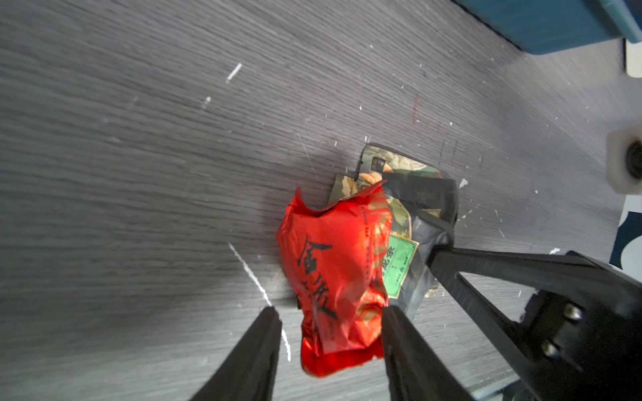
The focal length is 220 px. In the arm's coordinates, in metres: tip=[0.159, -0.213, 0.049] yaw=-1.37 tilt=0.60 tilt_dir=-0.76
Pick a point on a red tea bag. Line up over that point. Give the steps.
Red tea bag: pixel (330, 264)
Where the gripper would land: (325, 321)
Gap right in the image ~ 0.003 m
Gap up in the image ~ 0.023 m
Image right, in the arm's axes = (cos(yaw), sin(yaw)) = (cos(-1.37), sin(-1.37)) = (0.199, -0.980)
Image up, in the arm's axes = (-sin(yaw), cos(yaw)) = (0.980, 0.199)
Move = gap right * image right + gap up * image up = 0.003 * (0.199, -0.980) + 0.023 * (0.980, 0.199) = (0.023, 0.002) m
New position = tip + move = (0.159, -0.213) + (0.023, 0.002) = (0.182, -0.211) m
Length of the move = sqrt(0.023**2 + 0.002**2) = 0.023 m
Lined up before the move (within 0.02 m)? 0.023 >= 0.02, so no
